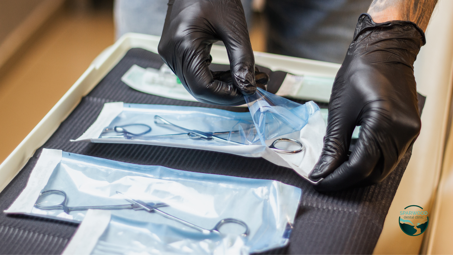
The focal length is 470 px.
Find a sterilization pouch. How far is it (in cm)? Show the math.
Pixel: (161, 194)
Opposite edges: (29, 183), (294, 214)
Apparent size = sqrt((294 - 29)**2 + (214 - 183)**2) = 267 px
Real size ~ 21.8 cm
Depth = focal length * real size / apparent size = 470 * 21.8 / 267 = 38.4 cm
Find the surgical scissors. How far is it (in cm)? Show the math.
Pixel: (137, 207)
Opposite edges: (38, 197), (248, 228)
Apparent size = sqrt((248 - 38)**2 + (228 - 197)**2) = 212 px
Real size ~ 17.0 cm
Depth = focal length * real size / apparent size = 470 * 17.0 / 212 = 37.7 cm
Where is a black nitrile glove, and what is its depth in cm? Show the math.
Pixel: (372, 106)
Opposite edges: (347, 186), (396, 22)
Apparent size = sqrt((396 - 347)**2 + (186 - 22)**2) = 171 px
Real size ~ 14.6 cm
Depth = focal length * real size / apparent size = 470 * 14.6 / 171 = 40.1 cm
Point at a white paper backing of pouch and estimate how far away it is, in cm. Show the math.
Pixel: (268, 154)
Opposite edges: (72, 139), (320, 150)
Apparent size = sqrt((320 - 72)**2 + (150 - 139)**2) = 248 px
Real size ~ 22.2 cm
Depth = focal length * real size / apparent size = 470 * 22.2 / 248 = 42.1 cm
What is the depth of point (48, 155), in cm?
42.1
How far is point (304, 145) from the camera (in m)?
0.42
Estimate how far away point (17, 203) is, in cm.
38.8
